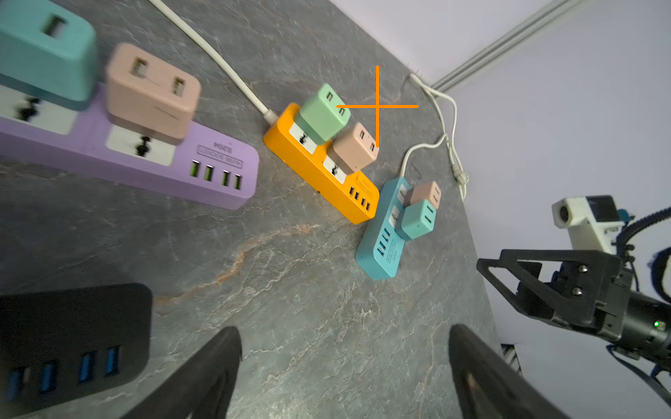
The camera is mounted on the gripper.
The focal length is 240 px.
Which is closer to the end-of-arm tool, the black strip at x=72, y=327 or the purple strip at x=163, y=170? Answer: The black strip is the closer one.
